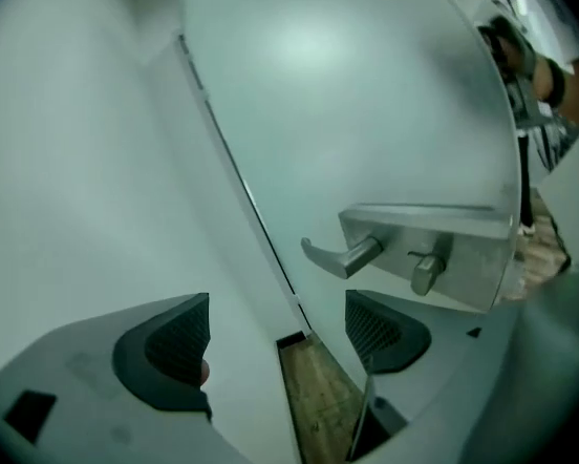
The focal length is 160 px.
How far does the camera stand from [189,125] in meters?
0.61

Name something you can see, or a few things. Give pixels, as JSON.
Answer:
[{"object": "lever", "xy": [341, 256]}]

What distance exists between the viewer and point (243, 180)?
79.4 cm

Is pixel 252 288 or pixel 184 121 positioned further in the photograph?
pixel 252 288

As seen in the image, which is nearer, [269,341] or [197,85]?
[197,85]

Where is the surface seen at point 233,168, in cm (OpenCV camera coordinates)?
(-28.9, -32.8, 74.7)

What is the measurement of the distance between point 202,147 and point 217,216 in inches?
14.62

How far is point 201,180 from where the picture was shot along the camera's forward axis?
70.5cm

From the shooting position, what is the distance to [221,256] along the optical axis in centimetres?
81.3

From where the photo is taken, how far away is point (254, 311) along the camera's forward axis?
0.93 metres

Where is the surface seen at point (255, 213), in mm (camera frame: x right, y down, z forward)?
(-184, -99, 836)

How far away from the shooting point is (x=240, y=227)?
817 millimetres

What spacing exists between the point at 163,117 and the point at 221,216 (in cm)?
64.1

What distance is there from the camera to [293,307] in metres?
1.01

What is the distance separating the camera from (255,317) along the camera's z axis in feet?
3.06

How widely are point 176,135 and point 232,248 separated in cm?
67.4

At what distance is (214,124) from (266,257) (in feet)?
2.59
